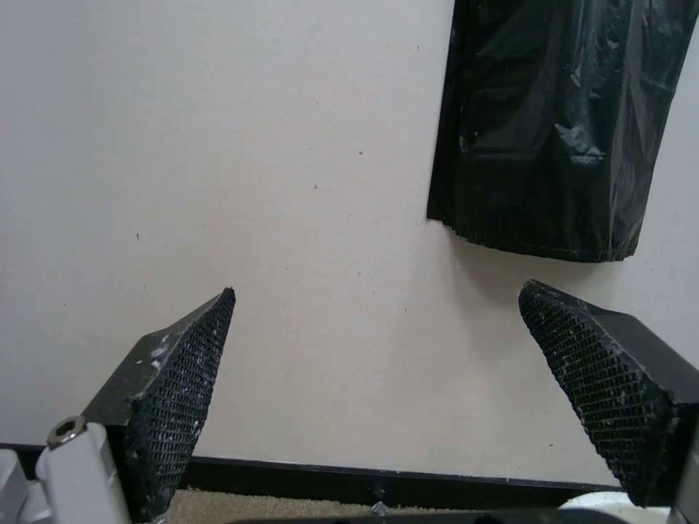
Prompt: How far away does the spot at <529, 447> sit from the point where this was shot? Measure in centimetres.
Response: 62.2

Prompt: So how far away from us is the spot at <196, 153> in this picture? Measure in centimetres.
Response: 49.3

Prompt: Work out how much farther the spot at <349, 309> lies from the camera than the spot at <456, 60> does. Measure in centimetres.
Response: 9.5

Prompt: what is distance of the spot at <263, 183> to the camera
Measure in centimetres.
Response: 50.4

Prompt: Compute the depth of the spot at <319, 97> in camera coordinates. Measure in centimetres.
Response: 47.6

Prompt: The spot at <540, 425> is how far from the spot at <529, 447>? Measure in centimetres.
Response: 3.7

